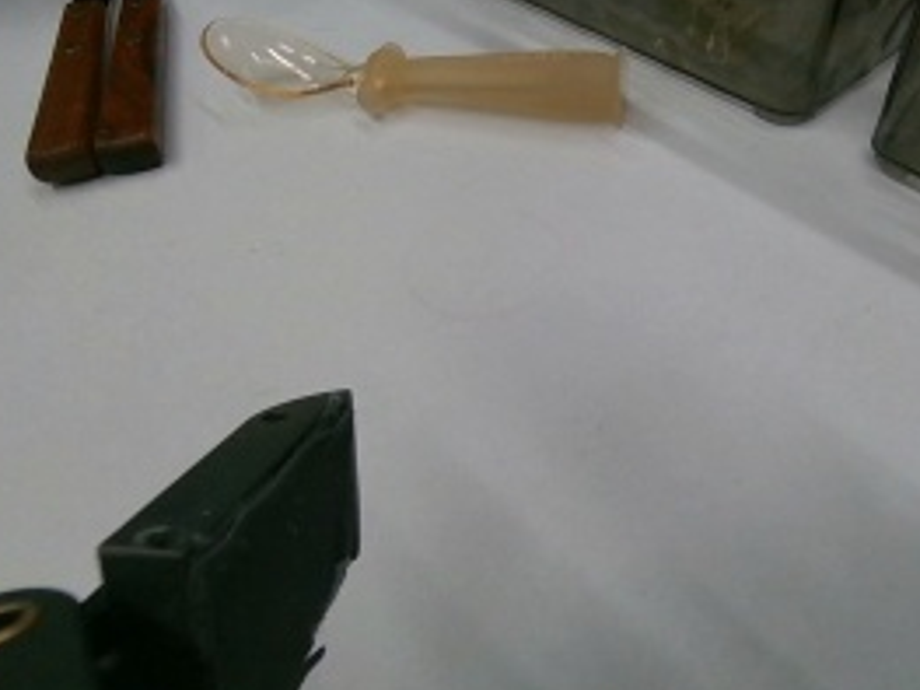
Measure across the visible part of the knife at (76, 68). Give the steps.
Physical size ≈ 1.6 cm
Edges: (49, 66), (104, 72)
Size in pixels = sqrt((104 - 49)^2 + (72 - 66)^2) = 55 px
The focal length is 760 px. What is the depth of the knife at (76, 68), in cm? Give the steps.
Depth = focal length * physical size / size in pixels = 760 * 1.6 / 55 = 22.1 cm
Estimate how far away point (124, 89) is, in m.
0.223
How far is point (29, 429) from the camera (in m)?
0.158
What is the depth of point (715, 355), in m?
0.164
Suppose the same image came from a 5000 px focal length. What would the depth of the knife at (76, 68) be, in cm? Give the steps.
Depth = focal length * physical size / size in pixels = 5000 * 1.6 / 55 = 145.5 cm
